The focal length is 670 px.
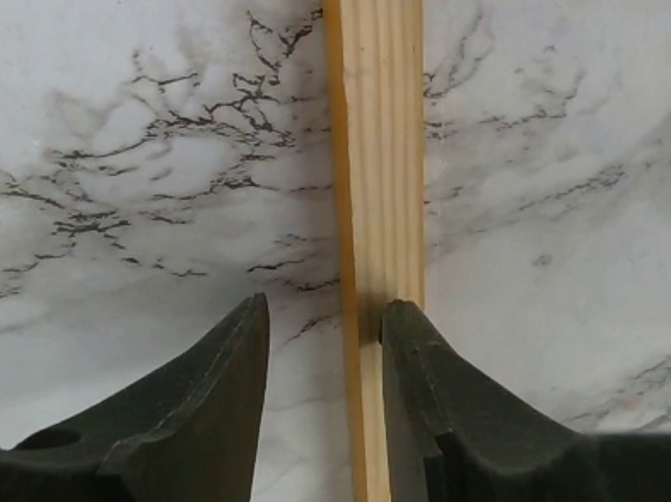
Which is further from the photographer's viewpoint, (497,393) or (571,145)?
(571,145)

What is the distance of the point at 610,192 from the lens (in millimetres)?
179

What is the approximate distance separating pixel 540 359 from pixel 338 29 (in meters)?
0.12

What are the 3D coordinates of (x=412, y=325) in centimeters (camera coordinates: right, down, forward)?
(1.4, 1.4, 12.3)

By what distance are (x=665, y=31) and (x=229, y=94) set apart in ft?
0.36

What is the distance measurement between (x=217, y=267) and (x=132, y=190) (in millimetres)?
27

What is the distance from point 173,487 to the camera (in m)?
0.07

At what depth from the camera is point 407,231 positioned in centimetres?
16.5

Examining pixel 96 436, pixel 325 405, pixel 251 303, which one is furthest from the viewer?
pixel 325 405

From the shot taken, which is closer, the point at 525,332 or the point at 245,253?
the point at 245,253

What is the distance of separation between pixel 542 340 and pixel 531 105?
7.1 centimetres

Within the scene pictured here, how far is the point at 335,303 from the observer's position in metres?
0.17

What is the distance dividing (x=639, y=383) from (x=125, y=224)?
16.4 cm

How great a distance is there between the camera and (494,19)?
15.1cm

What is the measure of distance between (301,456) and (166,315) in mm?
60

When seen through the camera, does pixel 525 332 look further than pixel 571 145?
Yes

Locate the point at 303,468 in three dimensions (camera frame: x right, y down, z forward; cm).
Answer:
(-0.9, 6.2, 19.2)

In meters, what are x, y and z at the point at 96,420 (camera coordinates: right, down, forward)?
(-0.029, 0.021, 0.083)

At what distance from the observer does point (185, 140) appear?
0.479 feet

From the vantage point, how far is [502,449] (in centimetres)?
6.9

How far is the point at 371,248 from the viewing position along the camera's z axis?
0.533 feet

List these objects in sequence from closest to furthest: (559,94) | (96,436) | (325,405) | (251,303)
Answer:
(96,436)
(251,303)
(559,94)
(325,405)

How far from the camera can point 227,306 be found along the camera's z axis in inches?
6.51
